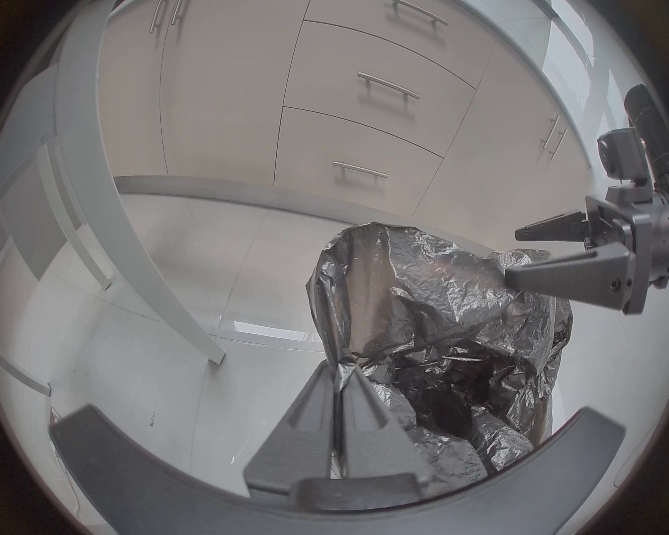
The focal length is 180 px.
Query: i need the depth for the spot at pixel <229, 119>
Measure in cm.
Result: 33.7 cm
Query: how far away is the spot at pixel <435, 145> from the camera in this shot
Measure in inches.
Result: 15.5 in
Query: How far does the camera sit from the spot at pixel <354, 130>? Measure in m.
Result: 0.382 m
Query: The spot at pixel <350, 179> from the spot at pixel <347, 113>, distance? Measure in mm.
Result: 180 mm
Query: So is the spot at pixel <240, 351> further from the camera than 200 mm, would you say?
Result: Yes
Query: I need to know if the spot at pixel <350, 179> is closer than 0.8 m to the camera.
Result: Yes
